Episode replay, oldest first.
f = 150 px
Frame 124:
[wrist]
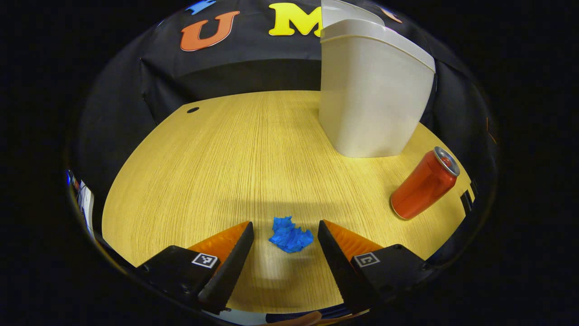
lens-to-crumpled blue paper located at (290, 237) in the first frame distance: 13 cm
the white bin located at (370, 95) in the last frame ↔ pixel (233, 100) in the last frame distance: 48 cm
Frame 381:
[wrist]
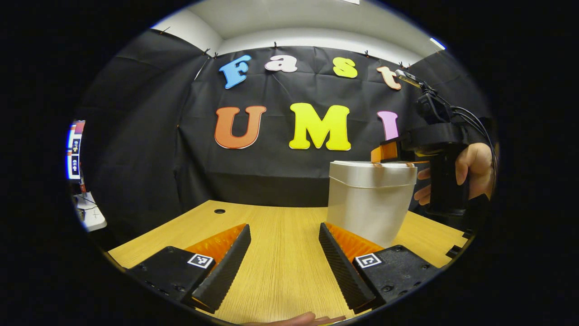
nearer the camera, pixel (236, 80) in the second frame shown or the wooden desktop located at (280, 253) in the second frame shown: the wooden desktop located at (280, 253) in the second frame shown
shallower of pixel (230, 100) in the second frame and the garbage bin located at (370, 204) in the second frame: the garbage bin located at (370, 204) in the second frame
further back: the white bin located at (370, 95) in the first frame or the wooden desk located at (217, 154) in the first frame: the wooden desk
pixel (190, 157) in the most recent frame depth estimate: 76 cm
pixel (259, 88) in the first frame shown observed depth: 53 cm
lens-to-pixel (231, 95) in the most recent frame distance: 78 cm
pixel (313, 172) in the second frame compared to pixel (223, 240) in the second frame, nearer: pixel (223, 240) in the second frame
